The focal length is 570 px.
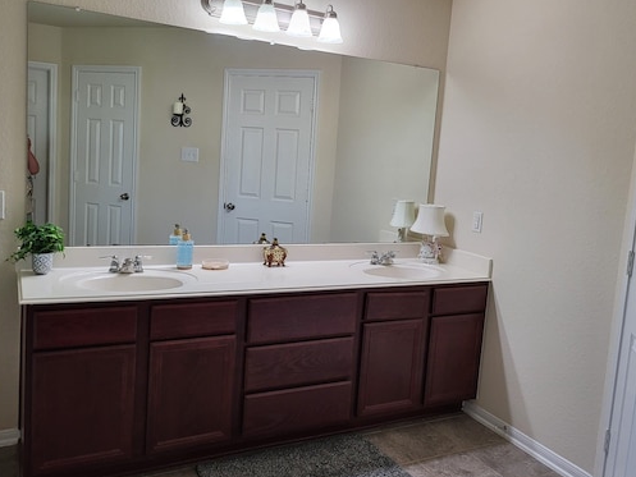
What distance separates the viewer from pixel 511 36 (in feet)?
9.60

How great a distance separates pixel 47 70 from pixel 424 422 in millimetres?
2519

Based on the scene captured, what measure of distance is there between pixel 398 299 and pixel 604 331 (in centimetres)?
93

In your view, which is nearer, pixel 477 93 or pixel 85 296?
pixel 85 296

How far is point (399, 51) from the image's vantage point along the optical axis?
3.26m

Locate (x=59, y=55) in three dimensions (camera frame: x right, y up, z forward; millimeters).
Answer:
(-1123, 796, 2492)

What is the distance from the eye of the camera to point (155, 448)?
2.37 metres

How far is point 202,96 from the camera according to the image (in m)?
2.83

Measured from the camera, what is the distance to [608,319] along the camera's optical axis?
2.43 metres

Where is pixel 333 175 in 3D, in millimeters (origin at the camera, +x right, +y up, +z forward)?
(87, 351, 3178)

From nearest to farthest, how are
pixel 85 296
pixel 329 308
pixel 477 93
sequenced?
pixel 85 296, pixel 329 308, pixel 477 93

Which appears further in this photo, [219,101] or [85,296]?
[219,101]

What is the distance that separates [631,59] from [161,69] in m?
2.08

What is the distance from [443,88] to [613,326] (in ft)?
5.59

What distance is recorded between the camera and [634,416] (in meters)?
1.97

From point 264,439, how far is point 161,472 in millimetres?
460

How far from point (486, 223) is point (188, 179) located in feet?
5.24

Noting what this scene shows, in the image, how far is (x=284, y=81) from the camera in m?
2.99

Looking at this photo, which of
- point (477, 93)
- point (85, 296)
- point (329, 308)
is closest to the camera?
point (85, 296)

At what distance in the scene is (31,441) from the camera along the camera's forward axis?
2.17 m

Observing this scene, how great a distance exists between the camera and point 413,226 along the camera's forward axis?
3.34 meters

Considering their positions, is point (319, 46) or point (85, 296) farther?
point (319, 46)

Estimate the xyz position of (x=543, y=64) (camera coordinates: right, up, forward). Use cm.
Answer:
(110, 85, 274)
